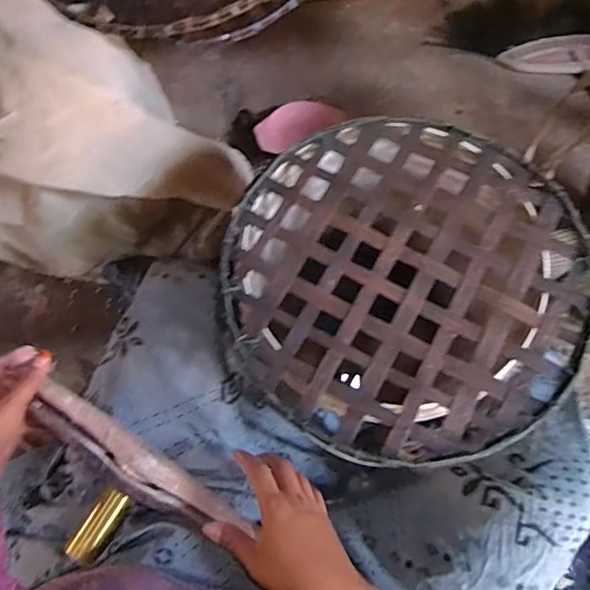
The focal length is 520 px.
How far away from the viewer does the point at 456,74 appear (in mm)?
1060

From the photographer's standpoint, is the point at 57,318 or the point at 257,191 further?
the point at 57,318

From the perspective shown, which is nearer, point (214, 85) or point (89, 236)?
point (89, 236)

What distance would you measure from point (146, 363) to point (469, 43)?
0.92m

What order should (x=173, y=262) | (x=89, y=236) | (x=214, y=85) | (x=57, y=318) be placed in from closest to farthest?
(x=173, y=262) < (x=89, y=236) < (x=57, y=318) < (x=214, y=85)

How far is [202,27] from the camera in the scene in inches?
23.35

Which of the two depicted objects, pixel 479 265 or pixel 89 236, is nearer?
pixel 479 265

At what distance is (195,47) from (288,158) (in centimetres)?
63.0

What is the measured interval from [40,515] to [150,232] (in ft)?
1.37

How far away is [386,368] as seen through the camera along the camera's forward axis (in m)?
0.49

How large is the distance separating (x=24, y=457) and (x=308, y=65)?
873 millimetres

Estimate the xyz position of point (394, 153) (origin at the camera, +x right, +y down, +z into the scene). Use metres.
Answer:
(0.103, -0.147, 0.557)

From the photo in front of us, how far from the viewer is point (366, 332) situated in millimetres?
498

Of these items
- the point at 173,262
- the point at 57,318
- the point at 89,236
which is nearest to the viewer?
the point at 173,262

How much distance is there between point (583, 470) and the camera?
49.3 cm

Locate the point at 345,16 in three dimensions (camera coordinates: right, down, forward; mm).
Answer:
(102, -570, 1097)

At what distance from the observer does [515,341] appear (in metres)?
0.50

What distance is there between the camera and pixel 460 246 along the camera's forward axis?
20.83 inches

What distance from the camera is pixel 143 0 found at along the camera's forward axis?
2.018 ft

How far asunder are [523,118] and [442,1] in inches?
12.00

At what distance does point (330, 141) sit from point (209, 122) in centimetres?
54.4

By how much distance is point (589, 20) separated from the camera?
1.09 meters

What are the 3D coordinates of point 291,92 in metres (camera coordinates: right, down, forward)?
(-0.009, -0.400, 1.051)
